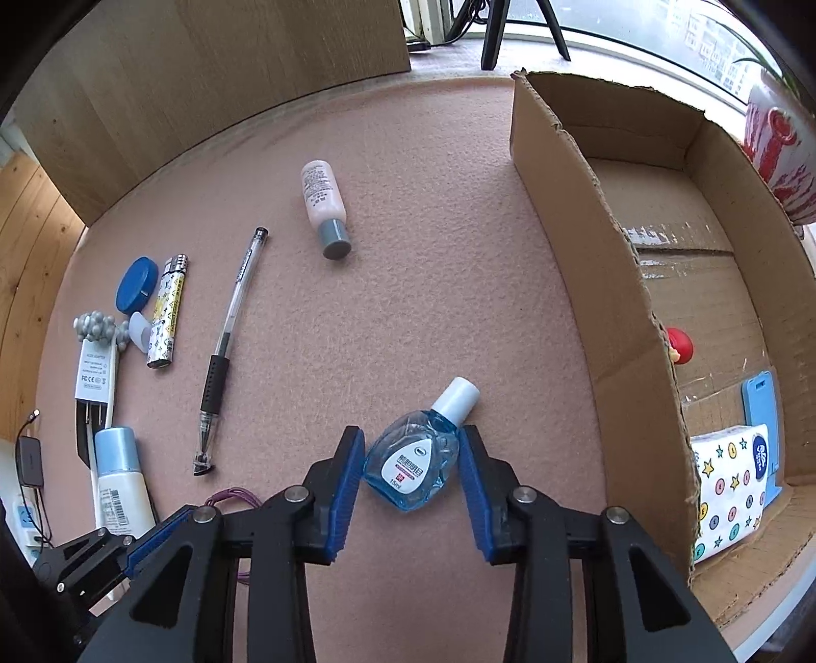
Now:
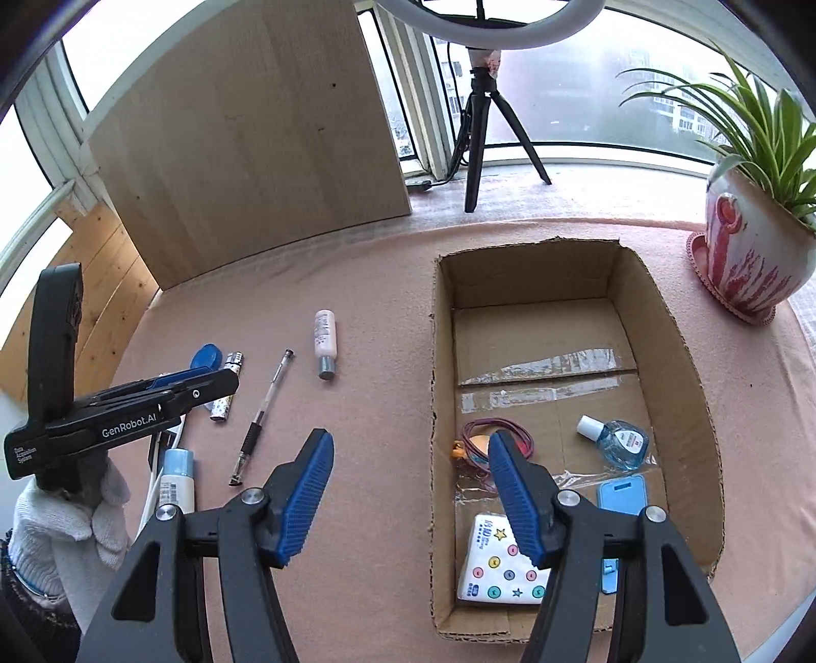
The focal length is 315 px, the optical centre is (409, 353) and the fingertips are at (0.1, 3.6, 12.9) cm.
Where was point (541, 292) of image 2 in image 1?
[624, 149]
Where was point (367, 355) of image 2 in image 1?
[400, 215]
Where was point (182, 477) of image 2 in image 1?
[125, 474]
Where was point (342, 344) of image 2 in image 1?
[352, 206]
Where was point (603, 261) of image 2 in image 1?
[686, 131]
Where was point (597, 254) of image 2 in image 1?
[683, 120]
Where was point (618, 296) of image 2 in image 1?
[699, 172]
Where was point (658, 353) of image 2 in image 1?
[759, 237]
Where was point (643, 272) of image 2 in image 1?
[735, 150]
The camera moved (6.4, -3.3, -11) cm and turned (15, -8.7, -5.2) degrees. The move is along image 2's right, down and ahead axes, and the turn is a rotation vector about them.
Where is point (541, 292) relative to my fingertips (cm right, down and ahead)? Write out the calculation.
Match in image 1: (624, 149)
Lens distortion: too large to triangulate
Depth ≈ 25.8 cm
Right of the camera ≈ 11.7 cm
Down from the camera ≈ -5.4 cm
Offset = (right, down, depth) − fingertips = (11.7, -5.4, 25.8) − (0.1, 3.6, 12.9) = (11.6, -9.0, 12.9) cm
Is that point where the fingertips would close? no
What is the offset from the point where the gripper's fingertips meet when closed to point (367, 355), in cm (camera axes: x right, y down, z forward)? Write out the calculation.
Match in image 1: (400, 215)
Lens distortion: small
Corrected for the turn = (400, 215) rotated by (-15, 8.7, 5.2) degrees = (455, 306)
Disparity in x = 455 − 367 = 88 px
Pixels from centre = 455 − 409 = 46 px
Depth = (focal length × move right − pixels from centre × move ahead) / disparity = (315 × 6.4 − 46 × (-11)) / 88 = (2016 − (-506)) / 88 = 2522 / 88 = 28.7 cm
Right of the camera = (x − centre x) × depth / focal length = (367 − 409) × 28.7 / 315 = -3.8 cm
Down from the camera = (y − centre y) × depth / focal length = (355 − 353) × 28.7 / 315 = 0.2 cm
Offset = (right, down, depth) − fingertips = (-3.8, 0.2, 28.7) − (0.1, 3.6, 12.9) = (-3.9, -3.4, 15.8) cm
Is that point where the fingertips would close? no
